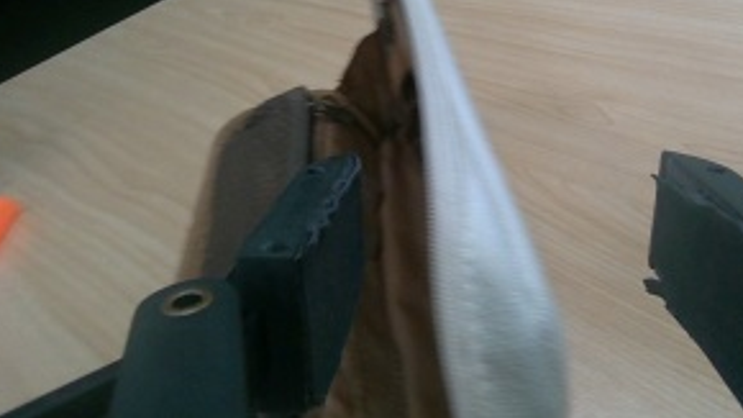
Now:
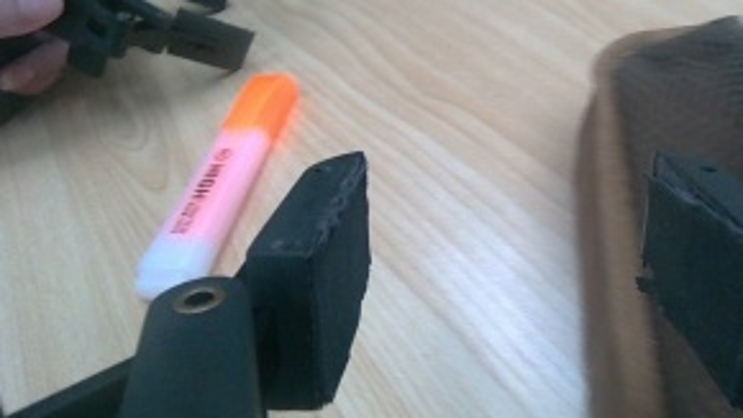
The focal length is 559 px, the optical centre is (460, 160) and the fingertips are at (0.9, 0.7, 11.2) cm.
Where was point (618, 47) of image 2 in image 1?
[234, 122]
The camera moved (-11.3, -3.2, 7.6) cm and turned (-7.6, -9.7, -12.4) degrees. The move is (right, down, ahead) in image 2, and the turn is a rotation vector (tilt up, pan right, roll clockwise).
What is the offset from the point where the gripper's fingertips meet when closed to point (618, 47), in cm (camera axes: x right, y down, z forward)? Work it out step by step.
Match in image 1: (234, 122)
Lens distortion: small
Without the rotation = (234, 122) rotated by (7.6, 9.7, 12.4) degrees = (354, 14)
Shift in x = 354 − 618 = -264 px
Pixels from centre = 354 − 460 = -106 px
Depth = (focal length × move right − pixels from centre × move ahead) ÷ shift = (559 × (-11.3) − (-106) × 7.6) ÷ (-264) = (-6316.7 − (-805.6)) ÷ (-264) = -5511.1 ÷ (-264) = 20.9 cm
Right of the camera = (x − centre x) × depth ÷ focal length = (618 − 460) × 20.9 ÷ 559 = 5.9 cm
Down from the camera = (y − centre y) × depth ÷ focal length = (47 − 160) × 20.9 ÷ 559 = -4.2 cm
Offset = (right, down, depth) − fingertips = (5.9, -4.2, 20.9) − (0.9, 0.7, 11.2) = (5.0, -4.9, 9.7) cm
Between the fingers? no
